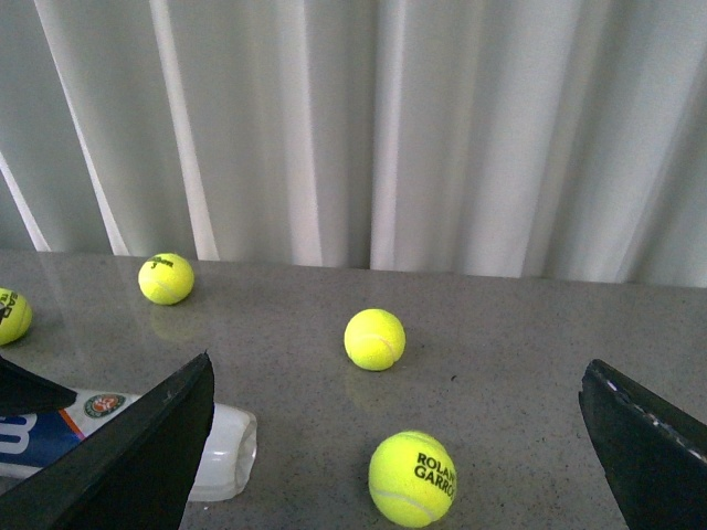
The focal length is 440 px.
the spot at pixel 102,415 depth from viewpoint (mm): 306
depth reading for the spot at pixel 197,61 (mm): 550
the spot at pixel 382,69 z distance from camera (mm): 542
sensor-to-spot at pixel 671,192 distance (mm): 615
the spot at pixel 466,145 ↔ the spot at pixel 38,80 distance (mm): 603
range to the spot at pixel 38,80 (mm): 607
